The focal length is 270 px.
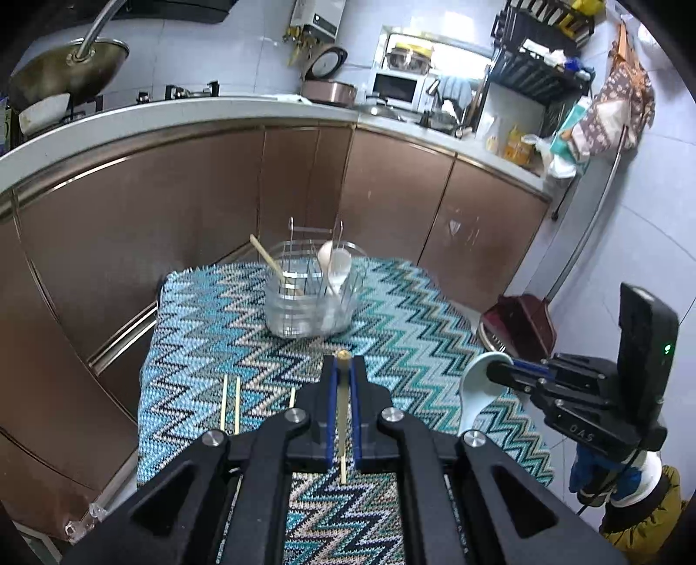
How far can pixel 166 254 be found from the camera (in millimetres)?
436

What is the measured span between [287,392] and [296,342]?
9.1 cm

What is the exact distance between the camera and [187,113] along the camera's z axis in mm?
318

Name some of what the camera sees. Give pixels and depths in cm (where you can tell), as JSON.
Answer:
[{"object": "spoon", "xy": [476, 391], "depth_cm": 19.8}, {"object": "wooden chopstick", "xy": [342, 417]}, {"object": "dustpan", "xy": [522, 326], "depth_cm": 76.1}, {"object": "wire utensil basket", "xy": [309, 300]}, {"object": "zigzag-patterned table", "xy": [209, 322], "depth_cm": 40.1}]

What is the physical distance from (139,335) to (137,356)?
0.155 feet

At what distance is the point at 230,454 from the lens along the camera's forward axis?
6.2cm

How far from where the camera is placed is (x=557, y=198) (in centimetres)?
74.7

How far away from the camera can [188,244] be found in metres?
0.486

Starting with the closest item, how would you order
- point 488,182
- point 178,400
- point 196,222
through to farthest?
1. point 178,400
2. point 196,222
3. point 488,182

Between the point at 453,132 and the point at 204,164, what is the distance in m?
1.227

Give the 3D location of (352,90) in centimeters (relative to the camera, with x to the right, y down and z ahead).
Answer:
(4.3, -113.4, 118.0)

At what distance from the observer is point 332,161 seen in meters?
0.958

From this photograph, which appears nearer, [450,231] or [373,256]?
[450,231]

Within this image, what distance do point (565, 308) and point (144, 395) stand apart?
3.727 ft

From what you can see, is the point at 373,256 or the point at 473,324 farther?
the point at 373,256

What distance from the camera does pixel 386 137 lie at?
96.7 cm

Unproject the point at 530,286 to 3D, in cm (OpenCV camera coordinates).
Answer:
(73.0, -2.4, 86.8)

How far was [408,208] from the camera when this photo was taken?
1.102 m
